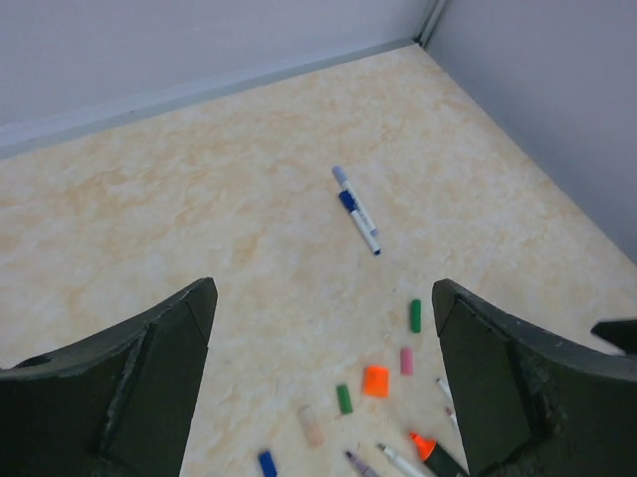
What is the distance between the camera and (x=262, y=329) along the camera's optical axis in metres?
0.45

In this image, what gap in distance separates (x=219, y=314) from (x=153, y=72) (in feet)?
1.20

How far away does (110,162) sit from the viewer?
0.51 m

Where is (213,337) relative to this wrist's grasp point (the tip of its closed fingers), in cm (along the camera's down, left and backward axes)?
(9.1, 12.4, -28.6)

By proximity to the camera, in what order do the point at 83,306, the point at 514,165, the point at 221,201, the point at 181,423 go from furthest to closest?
the point at 514,165, the point at 221,201, the point at 83,306, the point at 181,423

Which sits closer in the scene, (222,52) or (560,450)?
(560,450)

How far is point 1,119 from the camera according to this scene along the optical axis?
486mm

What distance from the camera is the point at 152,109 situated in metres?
0.57

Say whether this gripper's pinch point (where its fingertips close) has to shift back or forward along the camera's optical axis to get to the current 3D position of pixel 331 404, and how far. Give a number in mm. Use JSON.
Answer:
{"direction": "forward", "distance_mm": 279}

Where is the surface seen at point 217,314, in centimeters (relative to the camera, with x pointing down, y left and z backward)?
(8.7, 12.3, -44.8)

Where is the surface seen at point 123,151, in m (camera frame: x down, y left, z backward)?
(-0.119, 0.271, -0.524)

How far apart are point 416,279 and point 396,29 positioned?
1.801 ft

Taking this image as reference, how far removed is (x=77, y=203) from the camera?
475mm

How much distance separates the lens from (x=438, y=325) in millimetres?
141

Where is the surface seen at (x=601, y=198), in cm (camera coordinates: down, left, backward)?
(-7.2, -48.9, -67.6)

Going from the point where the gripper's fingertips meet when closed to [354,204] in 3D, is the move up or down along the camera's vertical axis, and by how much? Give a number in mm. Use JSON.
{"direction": "up", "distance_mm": 69}

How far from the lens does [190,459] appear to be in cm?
37.5

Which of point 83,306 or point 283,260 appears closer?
point 83,306

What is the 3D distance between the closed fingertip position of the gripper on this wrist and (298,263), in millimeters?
354

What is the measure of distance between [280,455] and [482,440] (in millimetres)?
348

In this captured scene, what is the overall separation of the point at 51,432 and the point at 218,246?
437mm

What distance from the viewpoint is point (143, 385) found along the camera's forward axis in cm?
9.0

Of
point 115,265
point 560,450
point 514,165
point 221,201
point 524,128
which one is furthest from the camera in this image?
point 524,128

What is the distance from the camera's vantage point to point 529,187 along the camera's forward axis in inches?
26.29

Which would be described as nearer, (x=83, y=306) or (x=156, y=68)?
(x=83, y=306)

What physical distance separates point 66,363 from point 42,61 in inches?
20.96

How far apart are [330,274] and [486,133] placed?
42.9 centimetres
